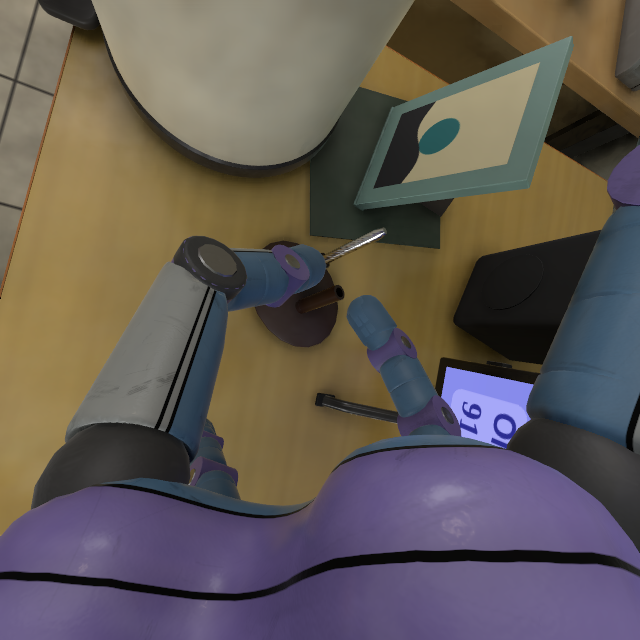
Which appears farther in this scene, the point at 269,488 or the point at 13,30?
the point at 13,30

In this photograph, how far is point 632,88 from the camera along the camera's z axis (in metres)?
0.523

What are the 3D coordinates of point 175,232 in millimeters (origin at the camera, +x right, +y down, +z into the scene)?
(-155, -94, 329)

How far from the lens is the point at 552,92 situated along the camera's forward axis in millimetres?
269

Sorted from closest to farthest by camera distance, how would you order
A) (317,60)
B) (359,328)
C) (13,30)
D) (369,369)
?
(359,328) < (317,60) < (369,369) < (13,30)

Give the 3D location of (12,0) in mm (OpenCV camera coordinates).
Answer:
(-859, -892, 860)

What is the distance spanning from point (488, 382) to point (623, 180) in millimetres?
282

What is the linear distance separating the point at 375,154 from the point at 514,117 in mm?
163

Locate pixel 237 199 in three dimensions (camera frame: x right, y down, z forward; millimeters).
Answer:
(-94, -137, 351)

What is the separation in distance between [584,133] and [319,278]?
2.613 feet

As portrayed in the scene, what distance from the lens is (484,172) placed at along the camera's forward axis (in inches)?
11.27

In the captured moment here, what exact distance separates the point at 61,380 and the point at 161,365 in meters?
0.322

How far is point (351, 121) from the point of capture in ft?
1.303

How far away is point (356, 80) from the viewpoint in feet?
0.831

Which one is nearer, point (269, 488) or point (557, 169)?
point (269, 488)

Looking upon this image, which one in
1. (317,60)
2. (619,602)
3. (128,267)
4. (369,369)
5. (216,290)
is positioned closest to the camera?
(619,602)

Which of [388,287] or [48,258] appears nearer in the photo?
[48,258]

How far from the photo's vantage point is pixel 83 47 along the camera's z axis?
0.300 metres

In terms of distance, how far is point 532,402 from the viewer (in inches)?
2.22

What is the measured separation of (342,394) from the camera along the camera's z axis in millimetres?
399

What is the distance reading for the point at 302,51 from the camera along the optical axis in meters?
0.190

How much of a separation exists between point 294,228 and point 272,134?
0.374 feet

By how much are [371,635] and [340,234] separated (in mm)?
394
